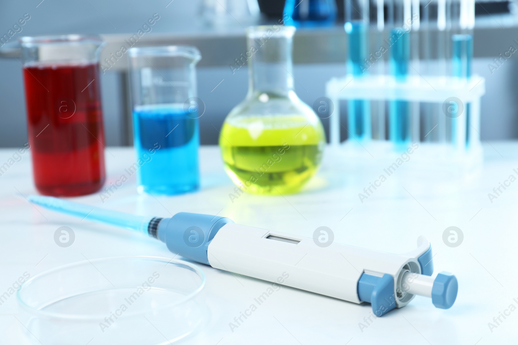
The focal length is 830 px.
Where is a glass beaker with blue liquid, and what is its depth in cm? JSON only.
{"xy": [165, 118], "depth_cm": 58.5}
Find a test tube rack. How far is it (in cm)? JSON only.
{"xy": [417, 94], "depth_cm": 64.8}
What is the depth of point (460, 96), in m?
0.624
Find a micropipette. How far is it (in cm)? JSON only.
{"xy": [286, 257], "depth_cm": 42.9}
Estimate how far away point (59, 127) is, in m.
0.585
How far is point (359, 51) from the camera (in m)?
0.688
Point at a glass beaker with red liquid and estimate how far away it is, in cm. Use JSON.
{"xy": [64, 113], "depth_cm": 58.5}
